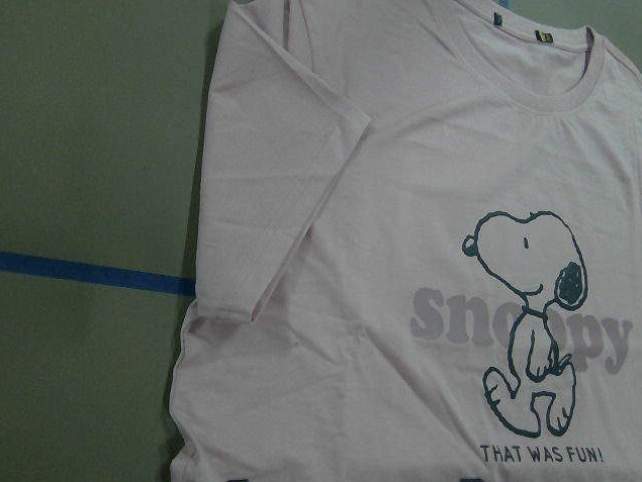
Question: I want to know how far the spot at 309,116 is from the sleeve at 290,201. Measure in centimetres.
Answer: Close to 6.3 centimetres.

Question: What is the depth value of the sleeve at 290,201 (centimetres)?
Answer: It's 30.5 centimetres away.

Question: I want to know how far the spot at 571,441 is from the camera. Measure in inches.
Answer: The depth is 13.6 inches.

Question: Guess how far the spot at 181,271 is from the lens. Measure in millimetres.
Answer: Estimated at 272 millimetres.

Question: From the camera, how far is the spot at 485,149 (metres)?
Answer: Somewhere near 0.373 metres.

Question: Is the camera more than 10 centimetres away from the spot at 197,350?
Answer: yes

